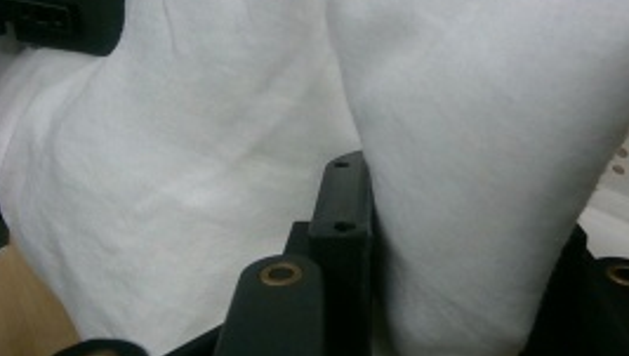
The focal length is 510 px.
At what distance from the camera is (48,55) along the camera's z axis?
0.609ft

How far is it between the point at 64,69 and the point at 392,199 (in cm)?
14.3

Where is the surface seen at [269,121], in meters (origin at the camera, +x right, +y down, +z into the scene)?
(-0.010, -0.013, 0.118)

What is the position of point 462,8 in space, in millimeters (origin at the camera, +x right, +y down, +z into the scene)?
(21, -24, 69)

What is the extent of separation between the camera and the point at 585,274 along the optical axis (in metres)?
0.07

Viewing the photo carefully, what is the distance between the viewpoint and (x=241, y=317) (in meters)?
0.06

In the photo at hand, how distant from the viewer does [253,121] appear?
0.395 feet

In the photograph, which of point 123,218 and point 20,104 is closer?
point 123,218

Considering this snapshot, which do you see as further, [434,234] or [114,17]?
[114,17]

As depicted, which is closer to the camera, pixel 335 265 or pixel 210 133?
pixel 335 265

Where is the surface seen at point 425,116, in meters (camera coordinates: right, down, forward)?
(0.016, -0.009, 0.074)

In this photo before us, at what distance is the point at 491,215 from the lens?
67 millimetres

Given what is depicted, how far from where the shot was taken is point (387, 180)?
0.08 meters

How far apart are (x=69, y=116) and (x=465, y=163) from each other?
0.13m

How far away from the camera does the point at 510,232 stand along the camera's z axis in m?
0.07

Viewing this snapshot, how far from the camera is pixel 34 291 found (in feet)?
1.44

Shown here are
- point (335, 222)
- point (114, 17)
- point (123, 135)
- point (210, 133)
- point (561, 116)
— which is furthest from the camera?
point (114, 17)

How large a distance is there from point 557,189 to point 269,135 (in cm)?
7.1

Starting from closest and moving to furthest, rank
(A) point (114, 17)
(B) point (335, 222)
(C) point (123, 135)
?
(B) point (335, 222) < (C) point (123, 135) < (A) point (114, 17)

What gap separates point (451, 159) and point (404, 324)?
2.8 cm

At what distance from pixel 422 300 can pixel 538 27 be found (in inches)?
1.68

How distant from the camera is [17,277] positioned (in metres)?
0.46

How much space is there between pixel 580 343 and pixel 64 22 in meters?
0.17
